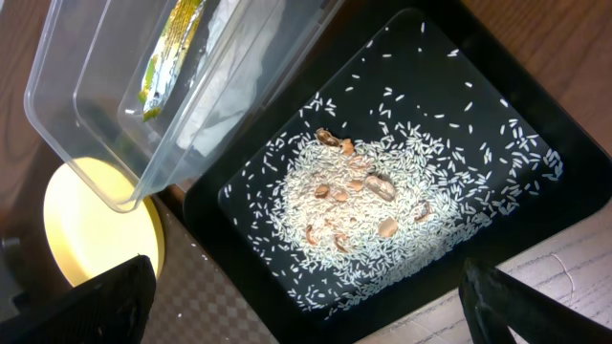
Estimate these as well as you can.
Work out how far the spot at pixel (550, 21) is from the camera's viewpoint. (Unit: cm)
Relative to the camera, the spot at pixel (550, 21) sits at a depth of 19.8 cm.
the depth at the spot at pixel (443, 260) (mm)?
From the viewpoint of this photo, the spot at pixel (443, 260) is 247 mm away.
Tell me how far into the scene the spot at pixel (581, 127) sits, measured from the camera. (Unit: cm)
Looking through the camera, the spot at pixel (581, 127) is about 20.1 cm away.
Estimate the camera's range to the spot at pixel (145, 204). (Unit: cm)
In camera coordinates, the spot at pixel (145, 204) has a depth of 33.1 cm.
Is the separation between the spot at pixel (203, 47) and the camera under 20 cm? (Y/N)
N.
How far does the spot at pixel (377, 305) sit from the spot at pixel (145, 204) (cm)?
The spot at pixel (145, 204) and the spot at pixel (377, 305) sit about 25.4 cm from each other.
